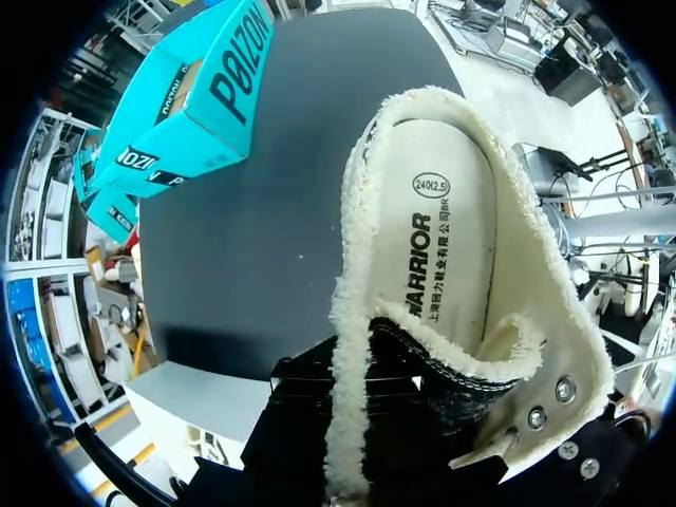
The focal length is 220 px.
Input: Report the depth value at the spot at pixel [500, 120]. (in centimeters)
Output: 26.6
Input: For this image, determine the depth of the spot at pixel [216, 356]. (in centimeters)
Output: 31.4
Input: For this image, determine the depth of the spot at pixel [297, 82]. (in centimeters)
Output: 28.9
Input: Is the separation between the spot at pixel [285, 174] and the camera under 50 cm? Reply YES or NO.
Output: YES
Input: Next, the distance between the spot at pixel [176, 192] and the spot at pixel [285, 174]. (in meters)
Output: 0.230
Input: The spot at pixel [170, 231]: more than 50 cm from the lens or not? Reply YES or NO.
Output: NO
